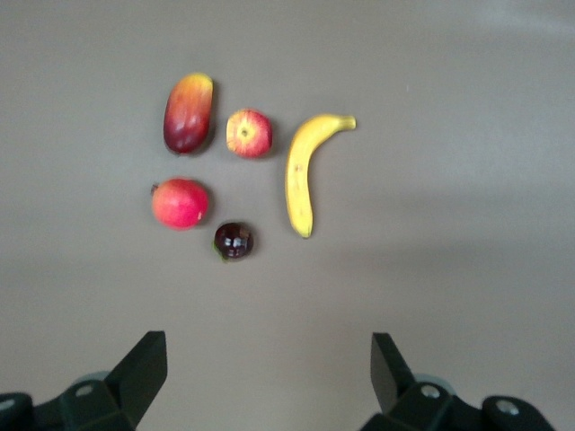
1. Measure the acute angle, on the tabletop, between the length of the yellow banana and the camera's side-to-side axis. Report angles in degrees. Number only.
68
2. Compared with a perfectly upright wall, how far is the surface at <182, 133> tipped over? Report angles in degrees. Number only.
67
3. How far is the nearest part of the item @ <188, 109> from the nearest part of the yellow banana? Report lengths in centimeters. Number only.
12.3
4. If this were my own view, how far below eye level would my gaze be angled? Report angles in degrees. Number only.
83
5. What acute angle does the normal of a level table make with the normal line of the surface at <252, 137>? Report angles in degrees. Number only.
4
